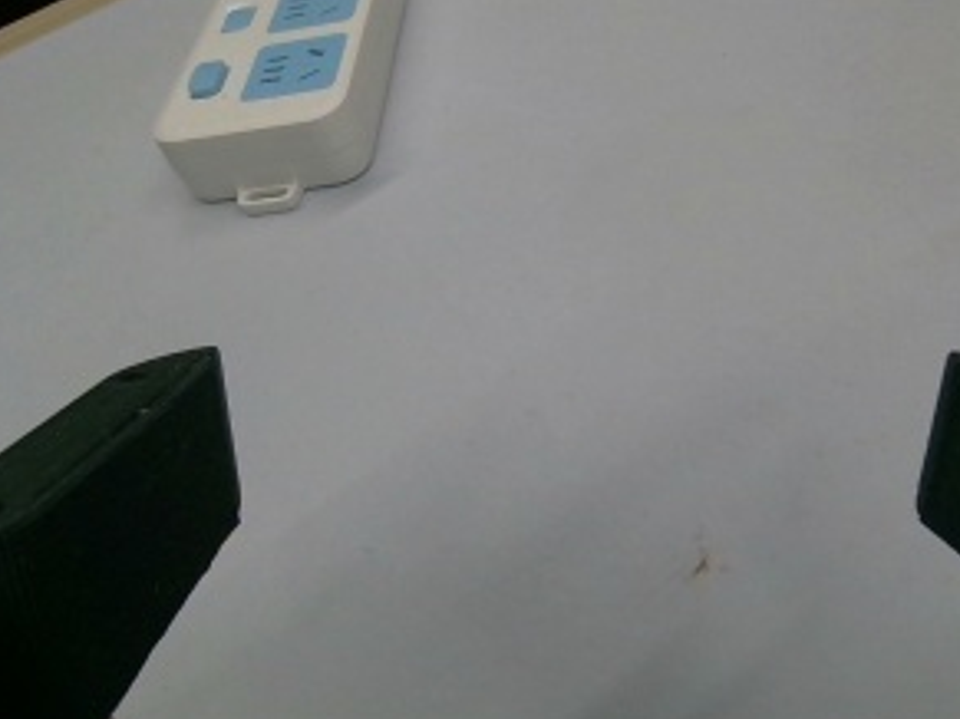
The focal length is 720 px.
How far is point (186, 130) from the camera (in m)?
0.238
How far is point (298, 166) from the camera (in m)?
0.242
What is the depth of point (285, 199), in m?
0.245
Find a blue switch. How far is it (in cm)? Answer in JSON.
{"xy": [212, 74], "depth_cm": 25.1}
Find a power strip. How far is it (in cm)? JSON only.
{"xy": [275, 107], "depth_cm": 23.6}
